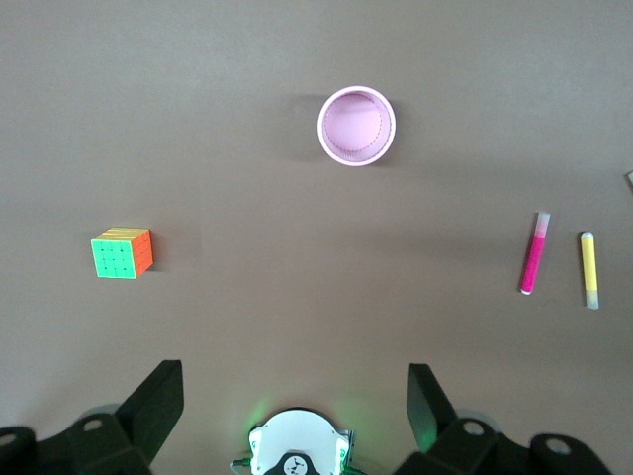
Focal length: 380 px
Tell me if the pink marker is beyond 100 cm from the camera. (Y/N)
N
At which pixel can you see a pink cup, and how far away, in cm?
356,126, 52.5 cm
